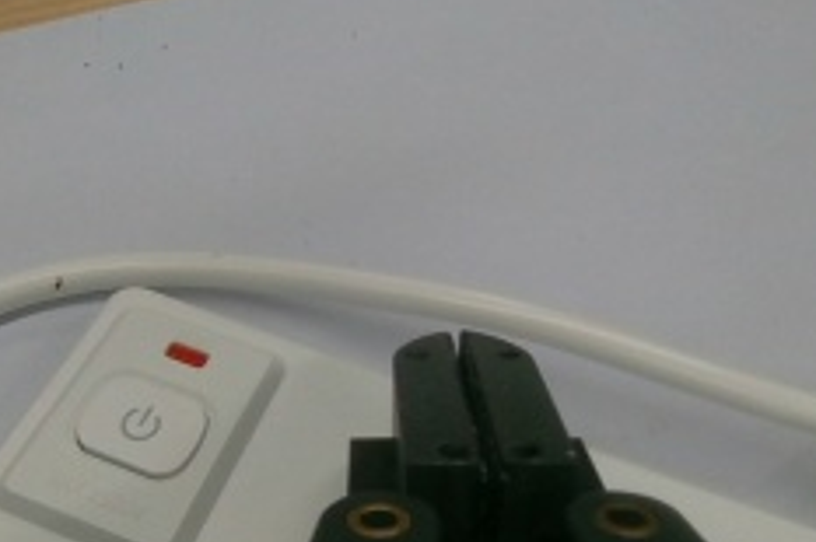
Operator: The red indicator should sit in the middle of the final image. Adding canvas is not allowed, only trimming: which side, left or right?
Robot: right
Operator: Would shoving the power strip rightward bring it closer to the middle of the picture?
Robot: yes
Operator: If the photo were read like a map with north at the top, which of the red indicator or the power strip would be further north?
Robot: the red indicator
